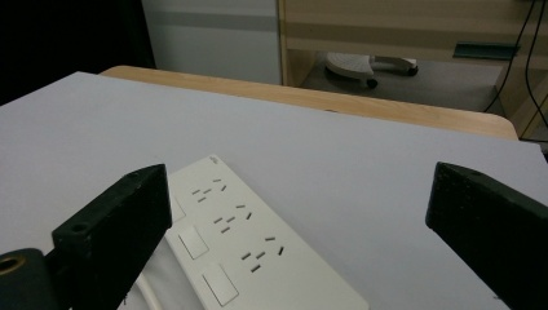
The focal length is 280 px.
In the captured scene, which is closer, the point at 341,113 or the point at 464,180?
the point at 464,180

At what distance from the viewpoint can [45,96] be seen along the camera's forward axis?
1.689 feet

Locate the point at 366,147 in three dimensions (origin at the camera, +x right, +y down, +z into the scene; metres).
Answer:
(0.114, -0.010, 0.340)

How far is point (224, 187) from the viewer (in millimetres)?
268

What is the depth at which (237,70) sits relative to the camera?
1609mm

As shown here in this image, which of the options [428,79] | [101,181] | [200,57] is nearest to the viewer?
[101,181]

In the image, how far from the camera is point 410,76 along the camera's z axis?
5.922 ft

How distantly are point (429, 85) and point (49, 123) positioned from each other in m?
1.85

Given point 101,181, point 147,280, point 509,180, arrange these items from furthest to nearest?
point 101,181 → point 509,180 → point 147,280

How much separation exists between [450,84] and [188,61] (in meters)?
1.59

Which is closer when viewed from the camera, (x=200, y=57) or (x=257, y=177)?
(x=257, y=177)

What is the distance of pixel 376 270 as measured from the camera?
221mm

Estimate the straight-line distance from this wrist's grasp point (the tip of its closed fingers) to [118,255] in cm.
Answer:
6.6

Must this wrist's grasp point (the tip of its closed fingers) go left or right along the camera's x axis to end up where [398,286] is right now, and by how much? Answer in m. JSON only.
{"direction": "right", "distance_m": 0.086}

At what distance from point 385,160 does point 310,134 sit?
9.9cm

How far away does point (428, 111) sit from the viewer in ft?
1.40

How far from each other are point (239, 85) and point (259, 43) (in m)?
1.03

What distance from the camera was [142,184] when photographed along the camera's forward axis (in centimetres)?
8.0

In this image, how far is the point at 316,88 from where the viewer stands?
5.764 feet

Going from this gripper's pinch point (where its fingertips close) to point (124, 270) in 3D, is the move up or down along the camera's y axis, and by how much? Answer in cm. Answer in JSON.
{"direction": "down", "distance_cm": 2.1}

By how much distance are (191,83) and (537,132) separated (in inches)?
56.06

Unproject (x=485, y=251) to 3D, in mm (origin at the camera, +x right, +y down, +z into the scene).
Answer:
(57, 26, 74)

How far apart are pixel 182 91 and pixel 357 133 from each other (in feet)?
1.02

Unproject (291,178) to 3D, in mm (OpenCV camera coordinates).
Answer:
(20, 25, 308)

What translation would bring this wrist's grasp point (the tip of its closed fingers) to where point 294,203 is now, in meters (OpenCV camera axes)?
(0.012, 0.039, 0.168)

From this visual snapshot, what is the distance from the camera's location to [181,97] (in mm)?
476

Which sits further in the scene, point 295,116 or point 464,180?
point 295,116
